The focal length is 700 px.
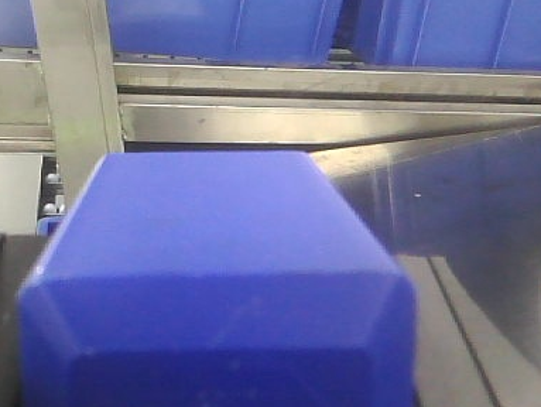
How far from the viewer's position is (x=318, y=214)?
92mm

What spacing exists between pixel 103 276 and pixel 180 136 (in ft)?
2.011

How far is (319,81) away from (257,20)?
10.3 centimetres

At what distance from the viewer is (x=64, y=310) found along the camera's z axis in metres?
0.070

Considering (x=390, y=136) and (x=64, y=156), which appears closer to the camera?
(x=64, y=156)

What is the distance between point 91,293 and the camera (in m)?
0.071

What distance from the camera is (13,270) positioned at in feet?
0.342

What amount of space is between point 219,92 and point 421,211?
0.233 m

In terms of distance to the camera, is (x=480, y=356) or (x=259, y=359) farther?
(x=480, y=356)

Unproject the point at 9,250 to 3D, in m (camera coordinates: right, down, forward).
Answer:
(-0.042, 0.008, 0.110)

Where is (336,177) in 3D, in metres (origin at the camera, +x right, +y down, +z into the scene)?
(0.063, -0.025, 0.673)

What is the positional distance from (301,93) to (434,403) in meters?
0.665

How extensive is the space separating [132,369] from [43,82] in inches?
23.02

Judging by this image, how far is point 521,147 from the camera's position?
73.0 centimetres

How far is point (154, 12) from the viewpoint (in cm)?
71.3

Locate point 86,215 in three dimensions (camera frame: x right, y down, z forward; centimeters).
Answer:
(-2.4, 0.2, 9.1)

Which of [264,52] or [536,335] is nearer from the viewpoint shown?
[536,335]

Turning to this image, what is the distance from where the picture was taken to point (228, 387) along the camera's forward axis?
2.79 inches

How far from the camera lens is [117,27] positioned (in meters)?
0.706

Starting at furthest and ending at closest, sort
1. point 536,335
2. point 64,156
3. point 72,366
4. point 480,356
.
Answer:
point 64,156 → point 536,335 → point 480,356 → point 72,366

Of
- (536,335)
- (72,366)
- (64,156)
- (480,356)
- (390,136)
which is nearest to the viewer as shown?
(72,366)

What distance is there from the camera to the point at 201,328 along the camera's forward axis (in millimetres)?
70

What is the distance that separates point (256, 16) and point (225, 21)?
37mm
